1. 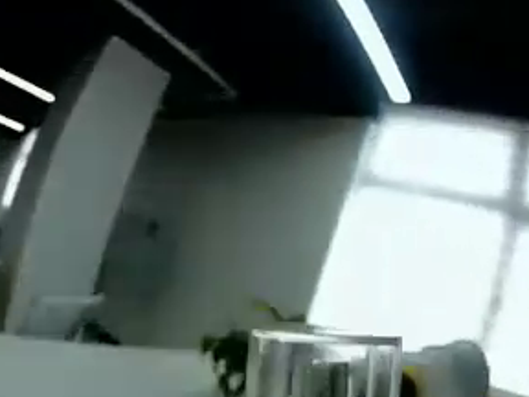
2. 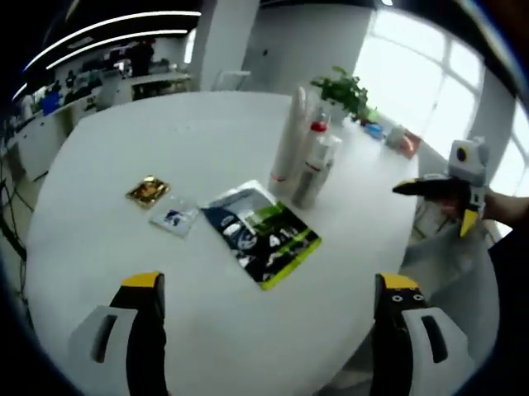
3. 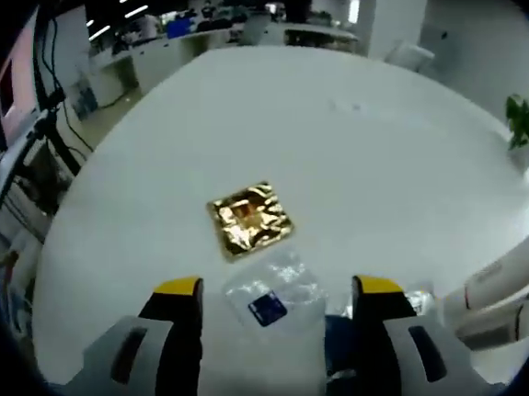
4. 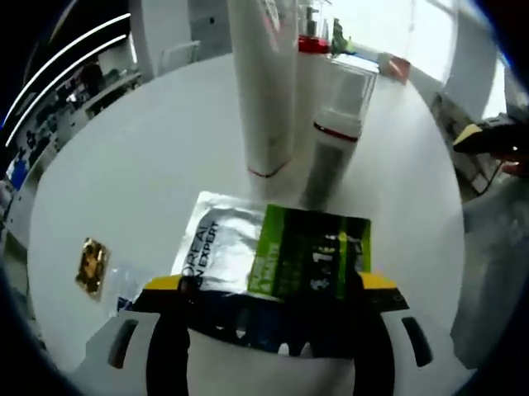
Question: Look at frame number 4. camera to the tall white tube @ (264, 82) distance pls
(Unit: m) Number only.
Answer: 0.08

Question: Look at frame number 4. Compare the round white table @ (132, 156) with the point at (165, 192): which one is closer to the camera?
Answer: point at (165, 192)

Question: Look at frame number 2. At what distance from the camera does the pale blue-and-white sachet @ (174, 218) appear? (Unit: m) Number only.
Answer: 0.22

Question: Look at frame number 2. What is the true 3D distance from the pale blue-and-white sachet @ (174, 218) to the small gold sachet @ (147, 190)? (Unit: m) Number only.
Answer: 0.08

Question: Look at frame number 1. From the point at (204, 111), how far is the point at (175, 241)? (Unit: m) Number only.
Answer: 1.39

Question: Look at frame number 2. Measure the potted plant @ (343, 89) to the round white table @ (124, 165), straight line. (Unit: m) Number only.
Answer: 1.00

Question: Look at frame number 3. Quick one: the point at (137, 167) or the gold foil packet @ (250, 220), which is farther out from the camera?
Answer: point at (137, 167)

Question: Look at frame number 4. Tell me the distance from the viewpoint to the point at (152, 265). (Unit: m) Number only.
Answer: 0.12

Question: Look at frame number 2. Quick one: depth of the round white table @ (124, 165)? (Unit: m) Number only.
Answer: 0.27

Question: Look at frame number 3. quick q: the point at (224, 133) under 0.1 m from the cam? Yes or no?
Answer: no

